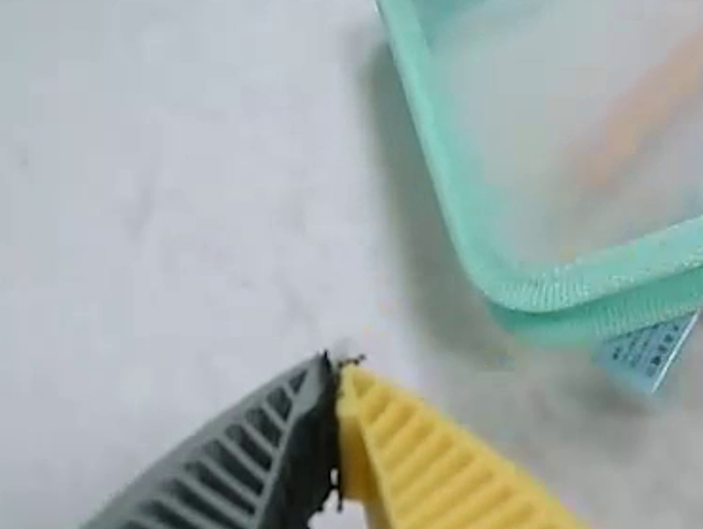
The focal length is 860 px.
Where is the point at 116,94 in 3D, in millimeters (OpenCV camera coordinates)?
(-78, -57, 291)

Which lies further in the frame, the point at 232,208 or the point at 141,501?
the point at 232,208

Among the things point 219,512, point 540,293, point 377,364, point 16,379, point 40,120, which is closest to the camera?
point 219,512

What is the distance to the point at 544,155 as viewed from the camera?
0.761 ft

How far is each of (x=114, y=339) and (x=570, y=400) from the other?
0.128m

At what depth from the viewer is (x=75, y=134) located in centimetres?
28.8

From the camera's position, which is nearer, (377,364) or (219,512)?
(219,512)

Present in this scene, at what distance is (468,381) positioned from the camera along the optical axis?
0.211 meters

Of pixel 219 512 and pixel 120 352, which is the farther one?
pixel 120 352

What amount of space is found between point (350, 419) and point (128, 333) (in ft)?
0.456

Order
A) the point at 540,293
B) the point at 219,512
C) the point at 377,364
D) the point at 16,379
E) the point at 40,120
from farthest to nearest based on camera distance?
the point at 40,120, the point at 16,379, the point at 377,364, the point at 540,293, the point at 219,512

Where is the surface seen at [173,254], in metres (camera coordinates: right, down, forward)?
(-0.052, -0.003, 0.255)

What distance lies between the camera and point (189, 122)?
10.87 inches

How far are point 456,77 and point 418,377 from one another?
93 mm

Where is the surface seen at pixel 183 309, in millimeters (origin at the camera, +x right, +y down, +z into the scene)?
(-48, 13, 246)

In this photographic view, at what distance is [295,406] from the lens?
0.395 ft

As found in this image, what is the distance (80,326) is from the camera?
0.832 feet

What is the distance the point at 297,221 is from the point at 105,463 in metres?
0.083

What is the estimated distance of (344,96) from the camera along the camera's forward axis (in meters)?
0.262

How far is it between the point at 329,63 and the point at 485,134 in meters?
0.060

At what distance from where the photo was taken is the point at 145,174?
272 millimetres

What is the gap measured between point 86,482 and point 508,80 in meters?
0.160

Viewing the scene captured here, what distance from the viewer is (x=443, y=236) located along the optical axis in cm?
23.0
